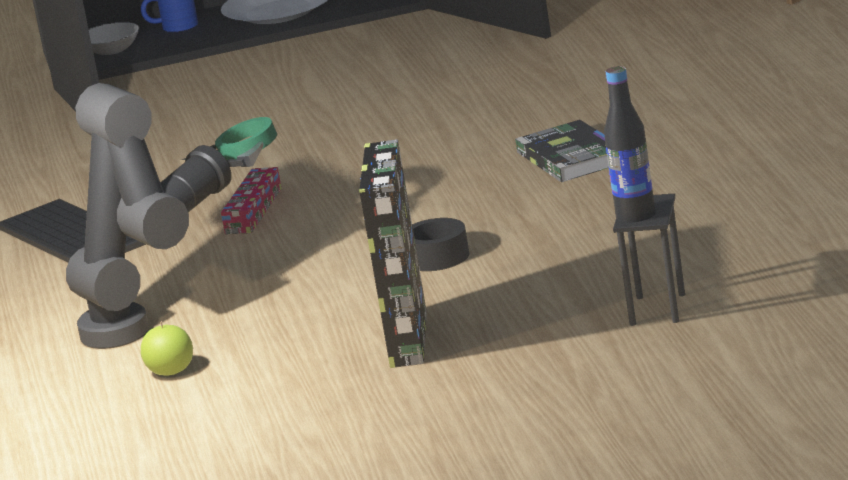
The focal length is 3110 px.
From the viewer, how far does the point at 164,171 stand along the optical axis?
5576mm

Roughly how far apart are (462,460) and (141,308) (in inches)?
31.34

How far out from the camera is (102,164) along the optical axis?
189.76 inches

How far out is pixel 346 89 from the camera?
583.2cm

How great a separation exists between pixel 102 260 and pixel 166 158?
31.79 inches

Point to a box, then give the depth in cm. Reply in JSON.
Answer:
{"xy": [251, 200], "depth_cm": 526.2}

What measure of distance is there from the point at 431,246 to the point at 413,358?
0.350 m

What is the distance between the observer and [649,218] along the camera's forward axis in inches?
181.43

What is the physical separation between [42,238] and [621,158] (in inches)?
47.68

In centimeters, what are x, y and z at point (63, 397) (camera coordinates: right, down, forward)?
(-55.0, 24.0, 473.7)

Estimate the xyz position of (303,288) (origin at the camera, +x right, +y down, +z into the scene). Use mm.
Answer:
(-193, 78, 4985)

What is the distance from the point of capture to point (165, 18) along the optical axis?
6253mm

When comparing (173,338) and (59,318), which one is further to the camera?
(59,318)

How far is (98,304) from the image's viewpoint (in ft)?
15.924

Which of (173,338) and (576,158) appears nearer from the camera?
(173,338)

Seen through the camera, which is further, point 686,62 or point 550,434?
point 686,62

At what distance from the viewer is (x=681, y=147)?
208.66 inches

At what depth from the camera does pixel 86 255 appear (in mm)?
4866
